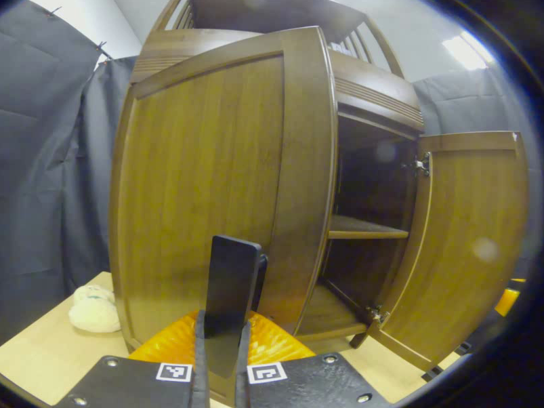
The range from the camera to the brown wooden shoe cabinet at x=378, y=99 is 0.389 m.
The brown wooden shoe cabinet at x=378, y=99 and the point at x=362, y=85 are 0.049 m apart.
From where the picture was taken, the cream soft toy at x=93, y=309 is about 0.388 m away.
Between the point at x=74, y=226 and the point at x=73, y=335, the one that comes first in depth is the point at x=73, y=335.
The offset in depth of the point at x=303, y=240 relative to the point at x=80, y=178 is -0.751 m.
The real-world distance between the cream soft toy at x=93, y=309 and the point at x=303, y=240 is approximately 0.635 m.
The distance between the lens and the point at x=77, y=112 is 0.836 m.
